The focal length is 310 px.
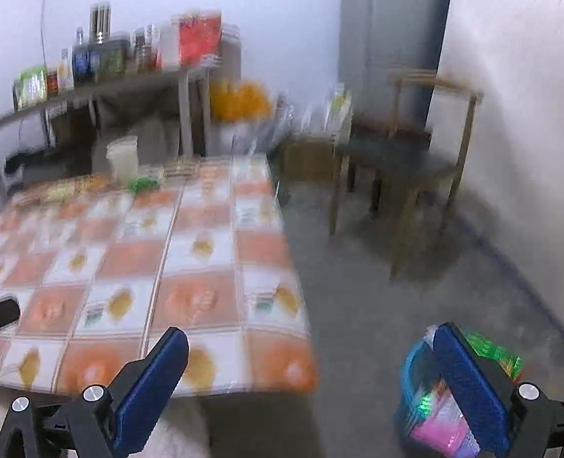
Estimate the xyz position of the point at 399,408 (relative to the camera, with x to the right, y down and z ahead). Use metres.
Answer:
(0.250, 0.390, 0.543)

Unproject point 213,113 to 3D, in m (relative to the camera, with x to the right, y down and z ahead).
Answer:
(-0.443, -0.737, 1.822)

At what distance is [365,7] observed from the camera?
1.475 m

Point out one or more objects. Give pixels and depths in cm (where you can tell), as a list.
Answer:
- blue trash basket [413, 382]
- wooden chair [405, 160]: 95.9 cm
- fridge [391, 18]: 143.4 cm
- mattress [559, 117]

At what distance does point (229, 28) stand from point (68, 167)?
60.09 inches

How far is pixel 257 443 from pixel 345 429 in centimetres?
21.0

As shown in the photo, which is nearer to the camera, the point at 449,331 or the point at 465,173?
the point at 449,331

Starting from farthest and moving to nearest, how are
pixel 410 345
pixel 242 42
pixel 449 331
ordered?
pixel 242 42 → pixel 410 345 → pixel 449 331

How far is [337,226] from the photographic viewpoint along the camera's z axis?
4.537ft

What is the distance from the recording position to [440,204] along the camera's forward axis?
1.564m

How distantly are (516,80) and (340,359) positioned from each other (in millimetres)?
1343

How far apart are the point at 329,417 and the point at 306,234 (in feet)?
2.685

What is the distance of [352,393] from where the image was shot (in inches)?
26.65

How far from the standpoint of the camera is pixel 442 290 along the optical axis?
0.986m

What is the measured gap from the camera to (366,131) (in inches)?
54.76

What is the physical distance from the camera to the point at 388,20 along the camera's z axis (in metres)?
1.443

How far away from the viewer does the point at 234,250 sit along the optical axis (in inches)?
15.89

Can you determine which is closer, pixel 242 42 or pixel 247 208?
pixel 247 208
